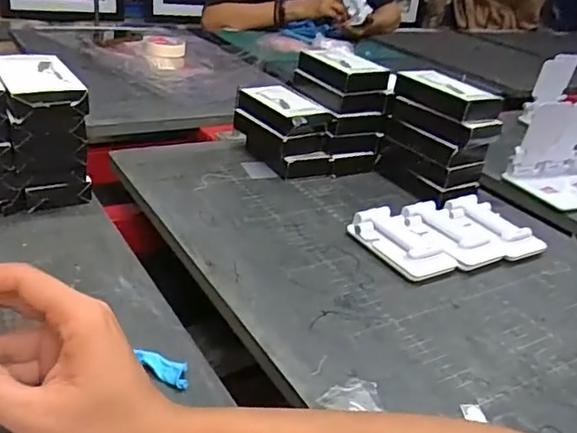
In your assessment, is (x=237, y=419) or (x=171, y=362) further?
(x=171, y=362)

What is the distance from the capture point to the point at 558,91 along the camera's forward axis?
43.99 inches

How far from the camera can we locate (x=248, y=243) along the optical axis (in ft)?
1.880

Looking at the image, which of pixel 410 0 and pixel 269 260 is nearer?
pixel 269 260

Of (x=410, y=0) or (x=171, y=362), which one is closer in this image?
(x=171, y=362)

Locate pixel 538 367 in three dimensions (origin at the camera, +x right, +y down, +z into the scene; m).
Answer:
(0.203, 0.123, 0.472)

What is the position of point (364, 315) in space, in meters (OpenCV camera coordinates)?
(0.067, 0.087, 0.500)

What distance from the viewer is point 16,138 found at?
0.519 m

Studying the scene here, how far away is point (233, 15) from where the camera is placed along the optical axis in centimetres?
153.2

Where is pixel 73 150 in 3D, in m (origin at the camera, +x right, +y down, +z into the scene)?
(-0.217, -0.067, 0.551)

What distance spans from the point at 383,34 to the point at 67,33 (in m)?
1.038

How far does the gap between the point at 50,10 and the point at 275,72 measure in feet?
3.626

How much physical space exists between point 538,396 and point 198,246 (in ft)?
1.050

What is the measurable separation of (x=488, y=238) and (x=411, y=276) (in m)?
0.123

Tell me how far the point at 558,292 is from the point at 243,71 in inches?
28.90

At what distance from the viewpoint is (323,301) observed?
0.508m

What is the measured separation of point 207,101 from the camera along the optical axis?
94.5 cm

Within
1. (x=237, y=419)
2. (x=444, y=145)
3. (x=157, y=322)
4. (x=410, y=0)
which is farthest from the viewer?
(x=410, y=0)

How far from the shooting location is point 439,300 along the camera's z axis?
21.32 inches

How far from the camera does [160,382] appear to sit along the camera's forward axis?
0.393 meters

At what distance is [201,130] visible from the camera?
0.887m

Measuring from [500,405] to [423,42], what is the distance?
1.553m

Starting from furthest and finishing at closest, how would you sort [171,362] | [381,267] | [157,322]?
[381,267] > [157,322] > [171,362]
